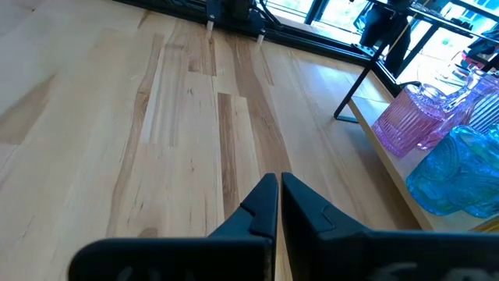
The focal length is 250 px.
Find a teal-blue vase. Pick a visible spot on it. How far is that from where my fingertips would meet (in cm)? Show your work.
Where the fingertips would meet: at (278, 184), depth ~ 10.9 cm
Teal-blue vase: at (453, 180), depth ~ 25.2 cm
Forward = object depth - fingertip depth = 25.2 - 10.9 = 14.3 cm
Right of the fingertips ~ 19.0 cm
Down from the fingertips ~ 2.1 cm
Distance = sqrt(forward**2 + right**2 + down**2) = sqrt(14.3**2 + 19.0**2 + 2.1**2) = 23.9 cm
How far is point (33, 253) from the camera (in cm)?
17.4
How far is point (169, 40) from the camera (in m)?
0.429
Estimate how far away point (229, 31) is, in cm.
52.6
